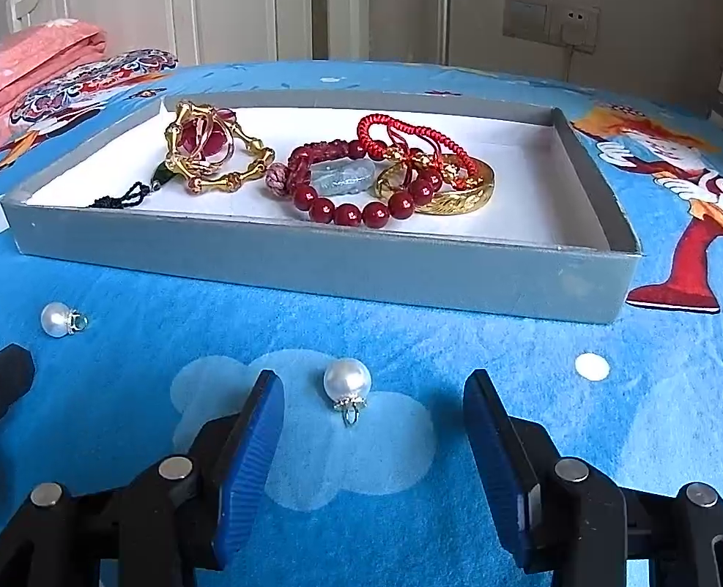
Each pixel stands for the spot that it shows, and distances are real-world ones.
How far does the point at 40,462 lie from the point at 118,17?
1.336 meters

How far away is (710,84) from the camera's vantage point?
22.66 inches

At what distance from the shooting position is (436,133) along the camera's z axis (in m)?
0.226

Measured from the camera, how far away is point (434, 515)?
4.10 inches

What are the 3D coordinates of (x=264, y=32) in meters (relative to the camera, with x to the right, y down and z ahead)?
(-0.217, -0.566, 0.852)

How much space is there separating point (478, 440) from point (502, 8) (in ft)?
2.730

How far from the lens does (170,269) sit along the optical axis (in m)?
0.178

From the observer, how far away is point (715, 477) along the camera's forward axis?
9.9cm

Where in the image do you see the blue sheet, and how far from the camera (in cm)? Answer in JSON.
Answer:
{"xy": [700, 449], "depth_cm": 10.8}

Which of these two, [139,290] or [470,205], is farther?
[470,205]

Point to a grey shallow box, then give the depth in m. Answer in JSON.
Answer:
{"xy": [327, 269], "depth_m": 0.161}

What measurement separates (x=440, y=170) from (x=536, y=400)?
119mm

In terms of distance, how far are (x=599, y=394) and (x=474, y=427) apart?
0.053 m

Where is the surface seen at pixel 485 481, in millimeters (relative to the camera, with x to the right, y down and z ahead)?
(28, 43, 95)

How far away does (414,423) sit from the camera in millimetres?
127

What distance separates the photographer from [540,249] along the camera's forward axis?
13.8 centimetres

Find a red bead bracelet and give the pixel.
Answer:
[363, 203]

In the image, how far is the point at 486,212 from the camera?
213 millimetres

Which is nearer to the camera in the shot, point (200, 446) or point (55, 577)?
point (55, 577)
